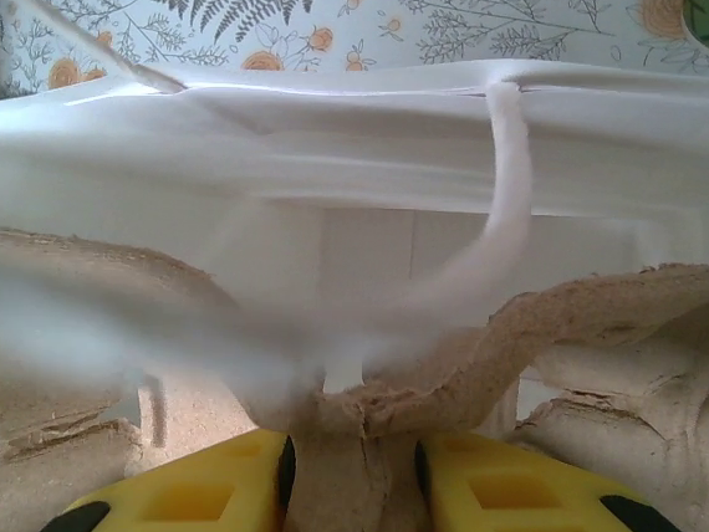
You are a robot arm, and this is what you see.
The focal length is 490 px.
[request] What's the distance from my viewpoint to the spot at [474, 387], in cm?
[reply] 6.8
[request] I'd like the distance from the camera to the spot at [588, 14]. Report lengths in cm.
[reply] 31.5
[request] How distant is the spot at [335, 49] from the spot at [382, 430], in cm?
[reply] 35.9
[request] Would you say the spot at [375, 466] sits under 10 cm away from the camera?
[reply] yes
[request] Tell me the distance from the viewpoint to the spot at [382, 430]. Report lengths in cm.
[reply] 6.6
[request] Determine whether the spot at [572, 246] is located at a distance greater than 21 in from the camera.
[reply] no
